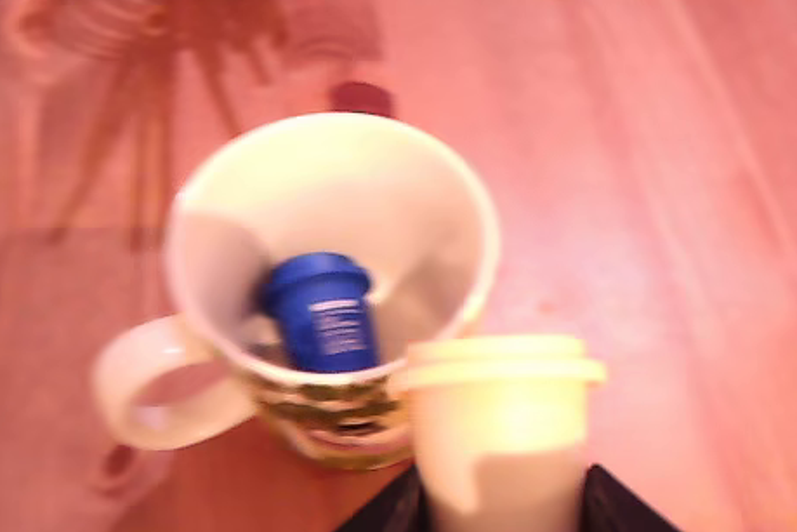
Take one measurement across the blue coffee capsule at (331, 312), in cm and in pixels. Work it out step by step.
True span ≈ 2.9 cm
Endpoints: (274, 320), (370, 307)
Span in the image = √((370 − 274)² + (320 − 307)²) = 97 px
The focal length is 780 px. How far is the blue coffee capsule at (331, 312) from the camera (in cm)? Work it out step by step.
Depth = focal length × true span / span in the image = 780 × 2.9 / 97 = 23.3 cm
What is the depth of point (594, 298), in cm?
28.7
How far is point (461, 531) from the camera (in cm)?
11.4
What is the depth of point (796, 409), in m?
0.269
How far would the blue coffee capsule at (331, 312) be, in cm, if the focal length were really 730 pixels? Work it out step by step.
Depth = focal length × true span / span in the image = 730 × 2.9 / 97 = 21.8 cm
